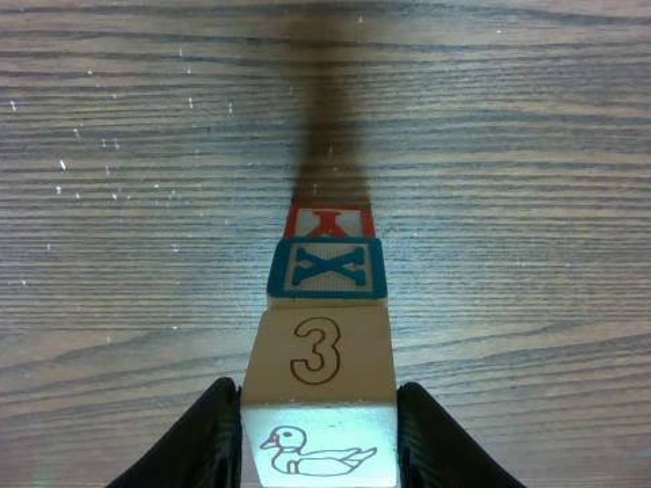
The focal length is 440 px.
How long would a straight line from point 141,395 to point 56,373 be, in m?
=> 0.042 m
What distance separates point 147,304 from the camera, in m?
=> 0.189 m
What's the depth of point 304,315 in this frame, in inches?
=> 4.1 in
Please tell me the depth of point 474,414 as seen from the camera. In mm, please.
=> 221 mm
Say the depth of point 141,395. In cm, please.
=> 22.0 cm
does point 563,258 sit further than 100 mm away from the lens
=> Yes
